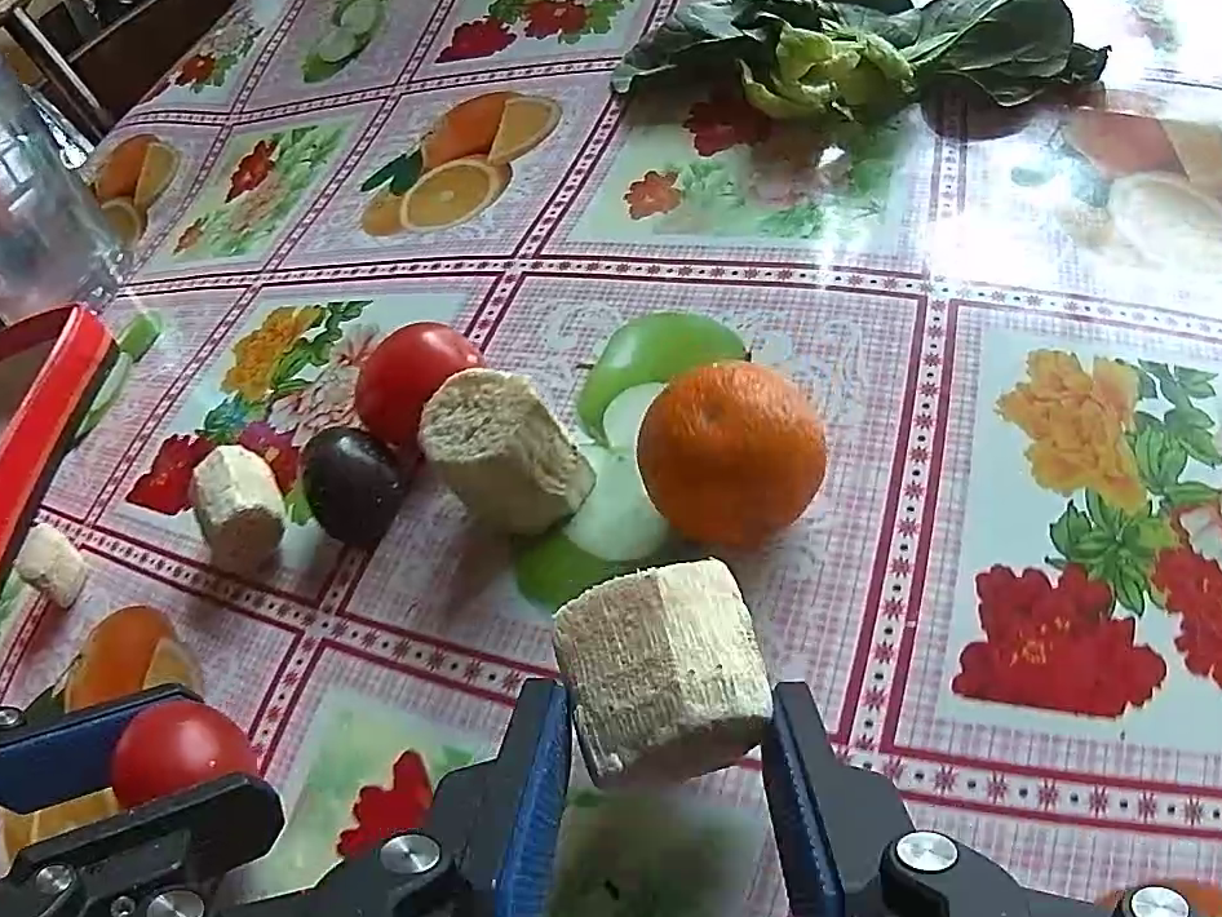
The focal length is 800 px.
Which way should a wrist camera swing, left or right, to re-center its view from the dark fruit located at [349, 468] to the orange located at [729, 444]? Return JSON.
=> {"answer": "right"}
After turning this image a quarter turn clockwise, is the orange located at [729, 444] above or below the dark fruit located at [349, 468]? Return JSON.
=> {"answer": "below"}
